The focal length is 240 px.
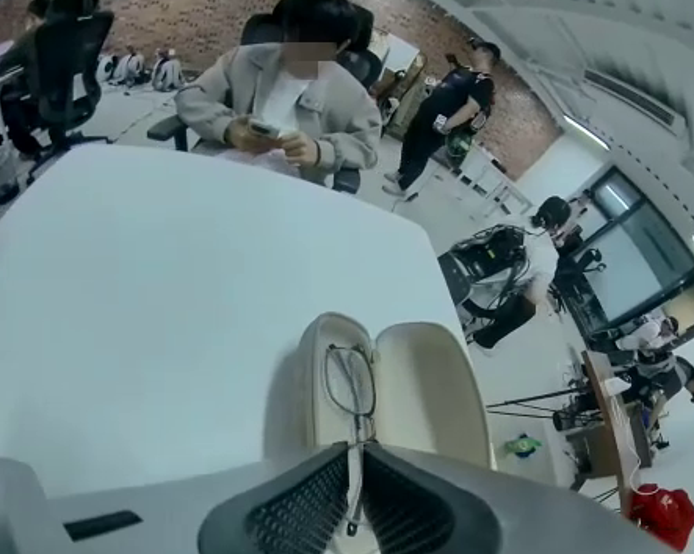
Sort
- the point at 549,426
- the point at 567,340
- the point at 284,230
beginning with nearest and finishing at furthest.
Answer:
the point at 284,230 < the point at 549,426 < the point at 567,340

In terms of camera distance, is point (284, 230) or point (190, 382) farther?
point (284, 230)

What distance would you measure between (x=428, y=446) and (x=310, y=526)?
151 millimetres

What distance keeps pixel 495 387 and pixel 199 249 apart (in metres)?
1.919

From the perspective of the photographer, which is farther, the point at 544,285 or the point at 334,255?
the point at 544,285

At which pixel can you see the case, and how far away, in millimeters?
[426, 390], 192 millimeters

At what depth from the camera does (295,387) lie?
170 mm

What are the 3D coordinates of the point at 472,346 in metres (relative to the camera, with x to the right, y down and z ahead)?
(0.945, 0.492, 1.584)

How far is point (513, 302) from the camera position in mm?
1285

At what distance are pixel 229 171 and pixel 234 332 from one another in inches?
9.78

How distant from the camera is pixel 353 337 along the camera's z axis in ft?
0.629

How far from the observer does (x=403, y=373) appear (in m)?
0.201

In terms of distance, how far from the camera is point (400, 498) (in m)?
0.058

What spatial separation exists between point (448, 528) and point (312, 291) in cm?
21.8

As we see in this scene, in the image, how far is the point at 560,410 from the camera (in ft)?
4.848

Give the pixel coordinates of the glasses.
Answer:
(351, 379)

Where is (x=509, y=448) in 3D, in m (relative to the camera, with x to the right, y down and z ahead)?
(1.089, 1.069, 1.087)

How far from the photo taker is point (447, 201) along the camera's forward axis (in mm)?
3446

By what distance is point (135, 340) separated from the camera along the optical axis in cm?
14.0
